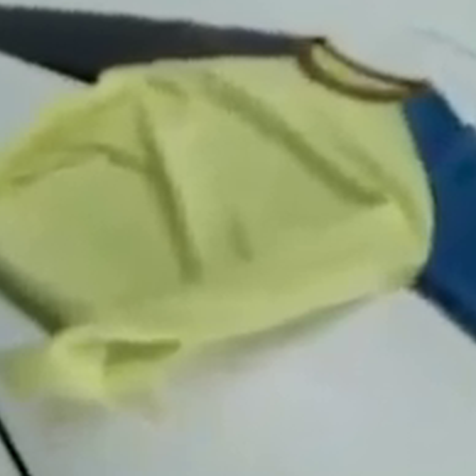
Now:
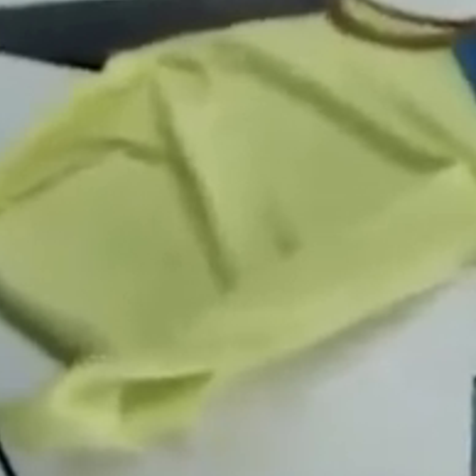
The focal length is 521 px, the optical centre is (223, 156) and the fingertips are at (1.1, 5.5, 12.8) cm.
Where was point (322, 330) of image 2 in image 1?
[270, 321]
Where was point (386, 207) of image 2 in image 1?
[328, 230]
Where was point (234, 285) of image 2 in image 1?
[198, 279]
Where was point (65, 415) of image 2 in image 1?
[59, 363]
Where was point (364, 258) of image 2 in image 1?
[308, 269]
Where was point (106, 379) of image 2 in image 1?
[95, 336]
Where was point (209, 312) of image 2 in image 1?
[177, 297]
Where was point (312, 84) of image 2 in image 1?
[277, 119]
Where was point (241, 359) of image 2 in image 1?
[204, 334]
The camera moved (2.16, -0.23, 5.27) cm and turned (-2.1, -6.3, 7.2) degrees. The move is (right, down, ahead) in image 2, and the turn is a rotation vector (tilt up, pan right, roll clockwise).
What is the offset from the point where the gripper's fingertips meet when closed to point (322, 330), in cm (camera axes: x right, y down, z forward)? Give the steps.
Same point in image 1: (270, 321)
Lens distortion: noticeable, but triangulation still works here
Without the rotation = (270, 321) rotated by (2.1, 6.3, -7.2) degrees = (347, 292)
Parallax in y = 292 - 330 = -38 px
Pixels from centre = 292 - 156 = 136 px
Depth = (focal length * move down - pixels from centre * move ahead) / parallax = (521 * (-0.23) - 136 * 5.27) / (-38) = (-119.83 - 716.72) / (-38) = -836.55 / (-38) = 22.0 cm
Right of the camera ≈ 4.4 cm
Down from the camera ≈ 7.8 cm
From the fingertips = (right, down, depth) - fingertips = (4.4, 7.8, 22.0) - (1.1, 5.5, 12.8) = (3.3, 2.3, 9.2) cm
Between the fingers? no
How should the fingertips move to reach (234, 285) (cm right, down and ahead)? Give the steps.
Same point in image 1: (198, 279)
Lens distortion: small
Without the rotation = (198, 279) rotated by (2.1, 6.3, -7.2) degrees = (270, 258)
Parallax in x = 270 - 234 = 36 px
Pixels from centre = 270 - 223 = 47 px
Depth = (focal length * move right - pixels from centre * move ahead) / parallax = (521 * 2.16 - 47 * 5.27) / 36 = (1125.36 - 247.69) / 36 = 877.67 / 36 = 24.4 cm
Right of the camera = (x - centre x) * depth / focal length = (234 - 223) * 24.4 / 521 = 0.5 cm
Down from the camera = (y - centre y) * depth / focal length = (285 - 156) * 24.4 / 521 = 6.0 cm
From the fingertips = (right, down, depth) - fingertips = (0.5, 6.0, 24.4) - (1.1, 5.5, 12.8) = (-0.6, 0.5, 11.6) cm
Between the fingers? no
